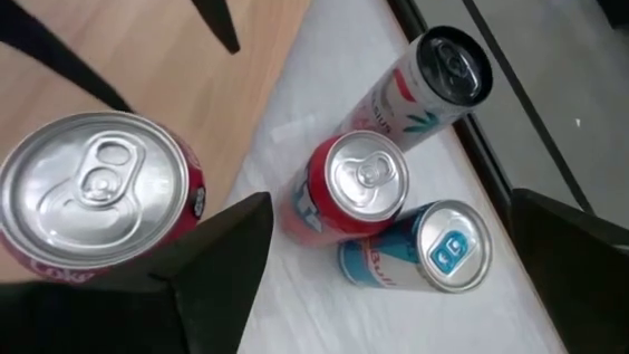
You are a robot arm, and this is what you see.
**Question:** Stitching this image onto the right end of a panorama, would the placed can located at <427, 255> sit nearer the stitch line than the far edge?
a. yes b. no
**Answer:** b

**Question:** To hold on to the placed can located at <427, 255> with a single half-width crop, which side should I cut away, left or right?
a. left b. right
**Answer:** a

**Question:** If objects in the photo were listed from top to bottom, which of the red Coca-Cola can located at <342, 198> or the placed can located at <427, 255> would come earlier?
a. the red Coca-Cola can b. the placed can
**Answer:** a

